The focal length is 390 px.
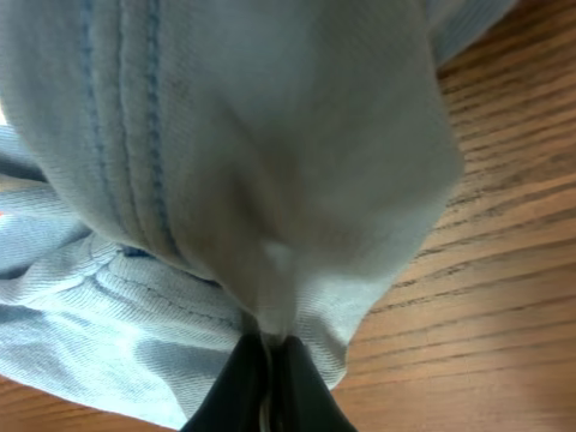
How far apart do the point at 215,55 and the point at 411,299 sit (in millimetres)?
83

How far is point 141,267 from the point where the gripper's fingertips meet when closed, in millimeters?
43

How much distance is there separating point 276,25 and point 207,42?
0.013 meters

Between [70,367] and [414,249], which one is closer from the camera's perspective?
[414,249]

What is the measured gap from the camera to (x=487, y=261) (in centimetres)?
10.0

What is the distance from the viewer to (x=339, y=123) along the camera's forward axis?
7.7 cm

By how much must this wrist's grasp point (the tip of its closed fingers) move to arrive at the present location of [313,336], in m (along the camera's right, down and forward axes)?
(0.012, -0.001, 0.014)

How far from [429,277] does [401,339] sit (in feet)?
0.091

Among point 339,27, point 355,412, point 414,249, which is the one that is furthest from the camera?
point 355,412

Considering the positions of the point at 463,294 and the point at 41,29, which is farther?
the point at 463,294

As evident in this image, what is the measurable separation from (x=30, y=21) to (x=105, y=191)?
0.116 feet

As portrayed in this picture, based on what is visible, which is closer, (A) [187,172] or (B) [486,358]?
(A) [187,172]

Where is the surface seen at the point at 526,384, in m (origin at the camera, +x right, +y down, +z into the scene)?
(0.077, 0.055, 0.129)

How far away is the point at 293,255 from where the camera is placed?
0.307 ft

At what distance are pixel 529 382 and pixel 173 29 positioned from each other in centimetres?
14.4

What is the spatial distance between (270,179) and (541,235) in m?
0.065

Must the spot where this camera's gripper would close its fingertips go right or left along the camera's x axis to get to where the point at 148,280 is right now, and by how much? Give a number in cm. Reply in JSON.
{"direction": "left", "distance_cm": 3.5}

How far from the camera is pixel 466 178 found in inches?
3.44

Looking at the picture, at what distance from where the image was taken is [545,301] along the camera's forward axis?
106 millimetres

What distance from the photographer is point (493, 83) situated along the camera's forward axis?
2.94 inches

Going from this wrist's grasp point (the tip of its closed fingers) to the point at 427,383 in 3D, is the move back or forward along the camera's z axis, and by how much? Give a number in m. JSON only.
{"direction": "forward", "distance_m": 0.041}

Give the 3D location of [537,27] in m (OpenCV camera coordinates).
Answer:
(0.043, -0.032, 0.068)

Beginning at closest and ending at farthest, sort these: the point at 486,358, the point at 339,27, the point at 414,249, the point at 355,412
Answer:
1. the point at 339,27
2. the point at 414,249
3. the point at 486,358
4. the point at 355,412

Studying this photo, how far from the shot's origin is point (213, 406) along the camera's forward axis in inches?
2.37

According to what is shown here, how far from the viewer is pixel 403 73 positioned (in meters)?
0.072

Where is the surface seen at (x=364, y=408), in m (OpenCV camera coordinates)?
(0.029, 0.075, 0.152)

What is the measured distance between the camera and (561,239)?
9.4 centimetres
